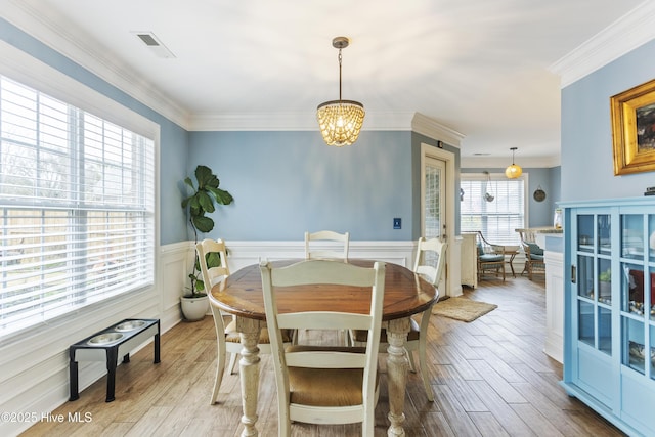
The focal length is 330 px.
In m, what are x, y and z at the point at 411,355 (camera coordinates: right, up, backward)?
(0.68, -1.10, -2.62)

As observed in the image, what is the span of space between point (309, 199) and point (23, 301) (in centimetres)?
273

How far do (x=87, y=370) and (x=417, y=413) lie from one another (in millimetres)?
2293

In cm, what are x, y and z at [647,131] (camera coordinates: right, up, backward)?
(198, 54, -203)

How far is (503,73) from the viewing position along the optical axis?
9.43 ft

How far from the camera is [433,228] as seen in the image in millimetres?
4641

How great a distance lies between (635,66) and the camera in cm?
211

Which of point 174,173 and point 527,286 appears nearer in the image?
point 174,173

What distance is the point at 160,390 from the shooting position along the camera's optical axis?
226cm

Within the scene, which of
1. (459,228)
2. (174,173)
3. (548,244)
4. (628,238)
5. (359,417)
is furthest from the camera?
(459,228)

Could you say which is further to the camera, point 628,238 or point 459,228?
point 459,228

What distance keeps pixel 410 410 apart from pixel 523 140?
201 inches

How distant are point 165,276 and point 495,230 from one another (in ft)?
21.7

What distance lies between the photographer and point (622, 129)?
2.16 m

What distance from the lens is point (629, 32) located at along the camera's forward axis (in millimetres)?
2100

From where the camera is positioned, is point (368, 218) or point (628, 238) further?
point (368, 218)

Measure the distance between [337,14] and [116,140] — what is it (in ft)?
6.75

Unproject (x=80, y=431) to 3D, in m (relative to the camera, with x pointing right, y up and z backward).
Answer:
(-1.38, -1.19, -1.83)

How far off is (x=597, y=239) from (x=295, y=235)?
2893mm

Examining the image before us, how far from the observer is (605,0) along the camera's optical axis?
1.90 meters

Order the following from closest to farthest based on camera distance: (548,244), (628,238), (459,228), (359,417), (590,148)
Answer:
(359,417)
(628,238)
(590,148)
(548,244)
(459,228)

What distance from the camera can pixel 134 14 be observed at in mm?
2031

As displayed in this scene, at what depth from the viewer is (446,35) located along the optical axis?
7.35 ft
